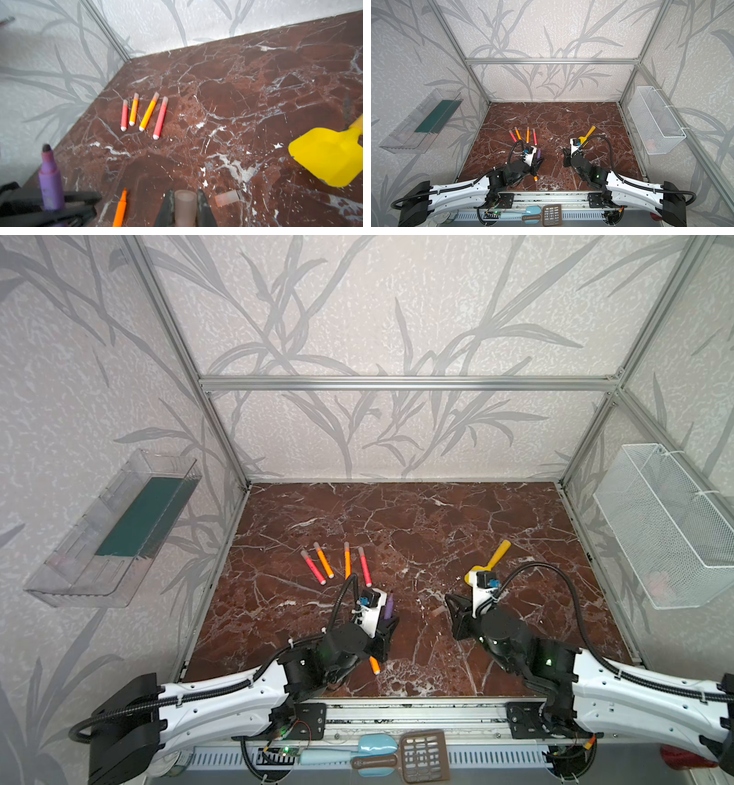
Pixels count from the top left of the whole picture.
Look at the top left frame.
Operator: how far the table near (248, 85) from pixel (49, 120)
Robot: About 73.5 centimetres.
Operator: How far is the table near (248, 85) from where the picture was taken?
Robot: About 35.5 centimetres.
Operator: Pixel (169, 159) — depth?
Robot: About 31.6 centimetres.
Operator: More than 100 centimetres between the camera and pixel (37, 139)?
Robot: No.
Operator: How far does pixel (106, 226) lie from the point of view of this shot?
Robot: About 28.0 centimetres.
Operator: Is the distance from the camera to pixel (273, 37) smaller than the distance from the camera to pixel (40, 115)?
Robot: Yes.
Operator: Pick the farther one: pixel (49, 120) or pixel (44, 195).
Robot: Pixel (49, 120).
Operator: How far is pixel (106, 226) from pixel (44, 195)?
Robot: About 19.6 centimetres.
